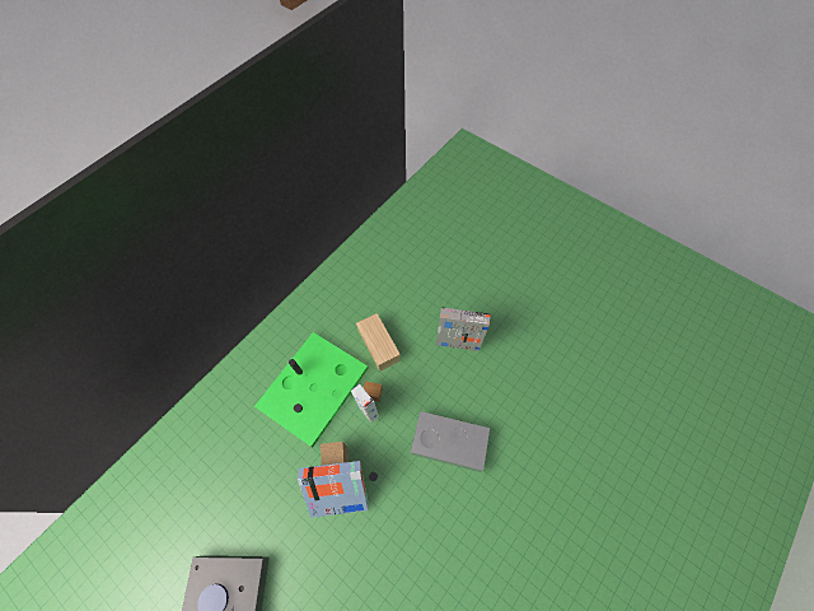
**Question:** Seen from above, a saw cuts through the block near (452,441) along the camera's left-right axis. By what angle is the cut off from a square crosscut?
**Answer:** Roughly 75°.

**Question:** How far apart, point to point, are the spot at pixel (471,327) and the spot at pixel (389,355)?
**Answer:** Roughly 195 mm.

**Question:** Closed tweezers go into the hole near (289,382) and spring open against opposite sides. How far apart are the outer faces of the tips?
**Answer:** Roughly 33 mm.

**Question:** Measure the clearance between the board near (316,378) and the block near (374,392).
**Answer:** Roughly 21 mm.

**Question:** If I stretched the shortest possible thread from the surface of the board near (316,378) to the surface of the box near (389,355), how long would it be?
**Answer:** Roughly 20 mm.

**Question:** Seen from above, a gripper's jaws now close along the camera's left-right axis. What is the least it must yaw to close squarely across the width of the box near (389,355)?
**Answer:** Roughly 27°.

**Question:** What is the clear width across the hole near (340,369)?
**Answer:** Roughly 28 mm.

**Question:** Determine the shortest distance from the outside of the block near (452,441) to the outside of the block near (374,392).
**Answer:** Roughly 93 mm.

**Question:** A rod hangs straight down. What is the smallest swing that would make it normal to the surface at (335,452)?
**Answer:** Roughly 0°.

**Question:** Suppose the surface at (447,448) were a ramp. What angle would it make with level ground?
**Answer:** Roughly 1°.

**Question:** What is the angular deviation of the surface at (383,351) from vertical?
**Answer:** Roughly 90°.

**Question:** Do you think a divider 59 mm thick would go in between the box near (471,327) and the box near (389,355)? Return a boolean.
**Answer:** True

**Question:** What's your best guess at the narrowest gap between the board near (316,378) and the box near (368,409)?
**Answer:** Roughly 34 mm.

